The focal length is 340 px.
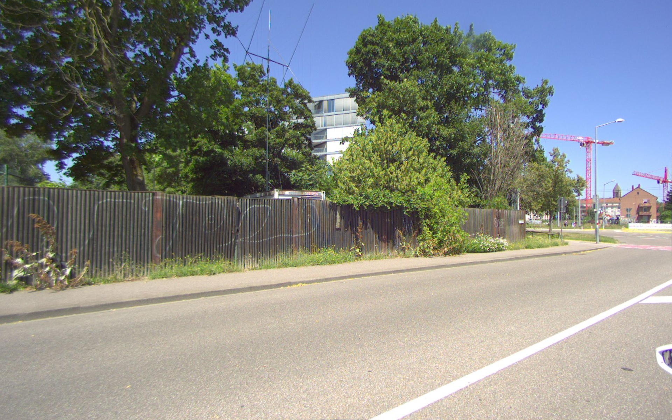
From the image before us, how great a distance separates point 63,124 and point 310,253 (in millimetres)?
11483

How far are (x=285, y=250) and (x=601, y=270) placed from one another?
9586 millimetres

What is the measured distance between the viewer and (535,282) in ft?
26.9

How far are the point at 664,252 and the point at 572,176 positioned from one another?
22806mm

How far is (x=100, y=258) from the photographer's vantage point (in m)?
7.96

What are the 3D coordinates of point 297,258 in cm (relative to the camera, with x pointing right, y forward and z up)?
(-128, 1079, -137)

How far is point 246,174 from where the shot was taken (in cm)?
2796

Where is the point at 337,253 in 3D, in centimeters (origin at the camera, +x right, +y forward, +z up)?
(-3, 1158, -134)

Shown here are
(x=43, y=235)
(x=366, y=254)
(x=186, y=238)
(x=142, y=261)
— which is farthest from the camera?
(x=366, y=254)

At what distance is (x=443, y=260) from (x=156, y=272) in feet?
28.4

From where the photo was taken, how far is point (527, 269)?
10.3 meters

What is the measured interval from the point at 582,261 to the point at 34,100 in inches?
819

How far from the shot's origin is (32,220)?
22.9 feet

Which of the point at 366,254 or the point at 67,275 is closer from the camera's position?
the point at 67,275

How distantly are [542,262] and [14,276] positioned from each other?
1468 cm

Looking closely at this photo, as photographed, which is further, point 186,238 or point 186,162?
point 186,162

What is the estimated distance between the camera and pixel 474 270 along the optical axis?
403 inches

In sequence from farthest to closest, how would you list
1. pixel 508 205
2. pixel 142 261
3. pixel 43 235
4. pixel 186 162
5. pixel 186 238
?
pixel 186 162 → pixel 508 205 → pixel 186 238 → pixel 142 261 → pixel 43 235

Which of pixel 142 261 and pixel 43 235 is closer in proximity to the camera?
pixel 43 235

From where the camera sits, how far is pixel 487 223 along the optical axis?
18076 millimetres

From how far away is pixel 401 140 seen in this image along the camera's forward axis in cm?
1715

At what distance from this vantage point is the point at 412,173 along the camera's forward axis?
1596 centimetres

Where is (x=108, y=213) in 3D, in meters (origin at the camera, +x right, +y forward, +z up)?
(-5.39, 8.08, -0.03)
